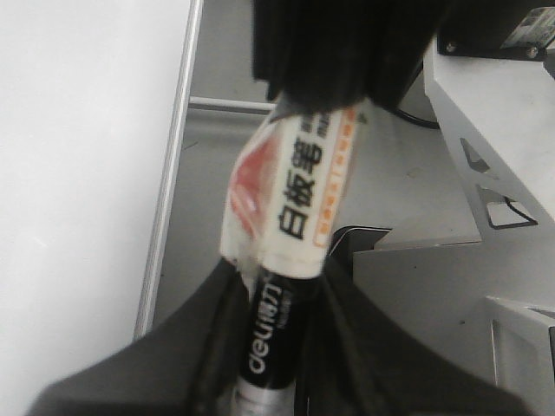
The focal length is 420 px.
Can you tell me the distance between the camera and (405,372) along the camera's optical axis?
0.223 ft

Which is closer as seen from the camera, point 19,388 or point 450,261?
point 19,388

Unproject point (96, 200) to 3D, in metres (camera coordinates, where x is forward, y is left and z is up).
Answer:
(0.343, 0.146, -0.010)

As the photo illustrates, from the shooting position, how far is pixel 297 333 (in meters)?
0.103

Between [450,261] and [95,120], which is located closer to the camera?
[95,120]

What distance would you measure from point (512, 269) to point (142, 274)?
407 mm

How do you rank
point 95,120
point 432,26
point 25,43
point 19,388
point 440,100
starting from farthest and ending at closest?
1. point 440,100
2. point 95,120
3. point 25,43
4. point 19,388
5. point 432,26

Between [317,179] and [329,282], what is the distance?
2.7 cm

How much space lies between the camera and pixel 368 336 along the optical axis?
0.081 metres

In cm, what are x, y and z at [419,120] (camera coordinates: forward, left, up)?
(126.4, -41.8, 20.1)

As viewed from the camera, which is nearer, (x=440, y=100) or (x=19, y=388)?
(x=19, y=388)

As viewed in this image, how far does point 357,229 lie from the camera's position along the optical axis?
3.295 feet

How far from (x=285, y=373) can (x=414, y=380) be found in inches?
1.83

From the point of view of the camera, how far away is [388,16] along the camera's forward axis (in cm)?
7.7

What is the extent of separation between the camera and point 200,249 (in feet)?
3.613

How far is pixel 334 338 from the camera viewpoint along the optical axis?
0.282 ft

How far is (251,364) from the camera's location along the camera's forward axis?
0.104 m

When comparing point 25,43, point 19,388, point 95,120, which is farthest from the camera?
point 95,120

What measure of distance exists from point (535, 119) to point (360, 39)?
15.03 inches

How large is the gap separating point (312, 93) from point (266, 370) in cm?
6.7

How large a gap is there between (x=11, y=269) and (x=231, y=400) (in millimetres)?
240

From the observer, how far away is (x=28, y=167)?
29.7 cm

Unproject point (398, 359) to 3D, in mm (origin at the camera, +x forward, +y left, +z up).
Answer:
(73, -20, -29)
